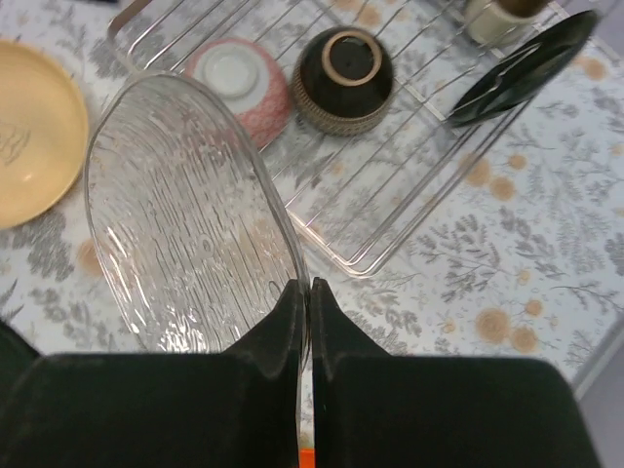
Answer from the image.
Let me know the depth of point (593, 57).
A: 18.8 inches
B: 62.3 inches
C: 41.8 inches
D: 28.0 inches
A

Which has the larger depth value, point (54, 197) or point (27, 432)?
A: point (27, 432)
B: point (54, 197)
B

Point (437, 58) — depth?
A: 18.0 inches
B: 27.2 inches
A

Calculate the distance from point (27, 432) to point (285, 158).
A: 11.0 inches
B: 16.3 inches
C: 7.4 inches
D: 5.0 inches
B

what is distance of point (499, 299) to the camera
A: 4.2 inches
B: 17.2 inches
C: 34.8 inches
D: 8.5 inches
B

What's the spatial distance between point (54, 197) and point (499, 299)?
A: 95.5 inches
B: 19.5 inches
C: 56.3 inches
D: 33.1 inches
B

